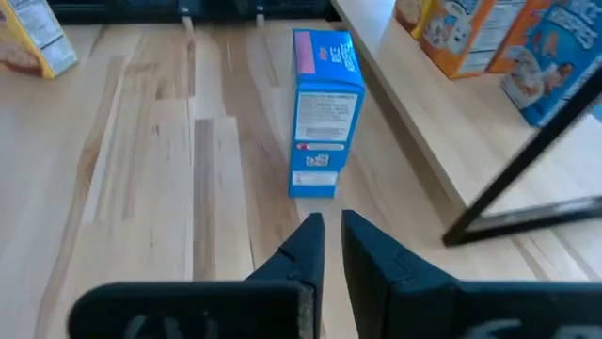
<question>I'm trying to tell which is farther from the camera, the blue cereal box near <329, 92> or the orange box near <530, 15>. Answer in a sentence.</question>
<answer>Ranking the blue cereal box near <329, 92> and the orange box near <530, 15> by depth, the farther comes out as the orange box.</answer>
